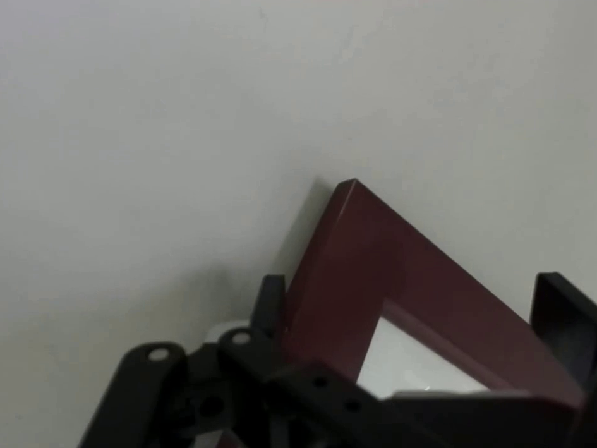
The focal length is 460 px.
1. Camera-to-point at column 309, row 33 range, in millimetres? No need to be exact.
205 millimeters
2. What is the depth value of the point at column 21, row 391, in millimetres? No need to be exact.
137 millimeters
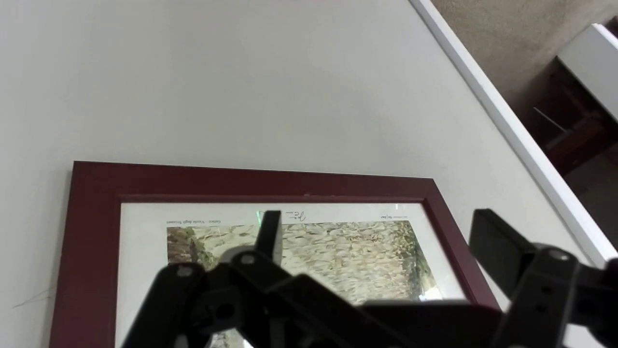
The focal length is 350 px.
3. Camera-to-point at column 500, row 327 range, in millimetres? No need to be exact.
79 millimeters
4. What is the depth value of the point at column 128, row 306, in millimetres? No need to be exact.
287 millimeters
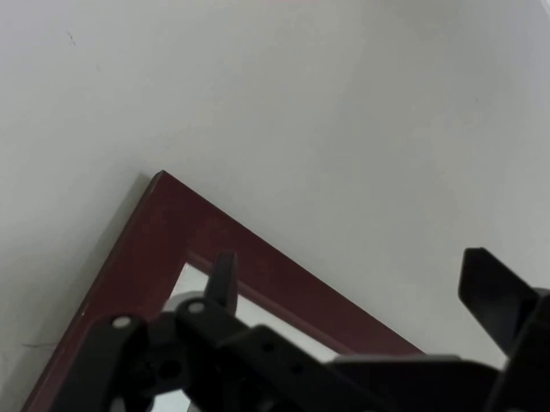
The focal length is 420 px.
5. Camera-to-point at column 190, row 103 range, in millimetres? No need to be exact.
301 millimeters
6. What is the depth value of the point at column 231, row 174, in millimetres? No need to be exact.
310 millimeters
